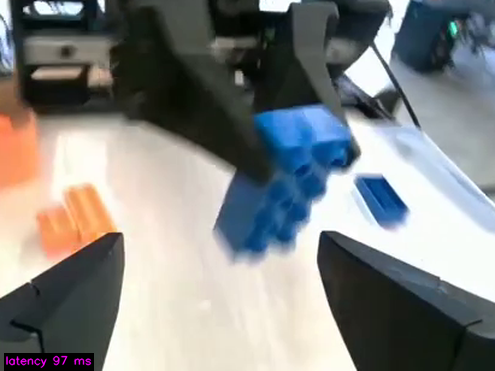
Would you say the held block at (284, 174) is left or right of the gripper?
right
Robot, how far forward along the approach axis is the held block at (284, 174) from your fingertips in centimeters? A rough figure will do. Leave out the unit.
3
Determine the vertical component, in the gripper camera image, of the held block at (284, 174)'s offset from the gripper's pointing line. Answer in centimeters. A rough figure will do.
up: 1
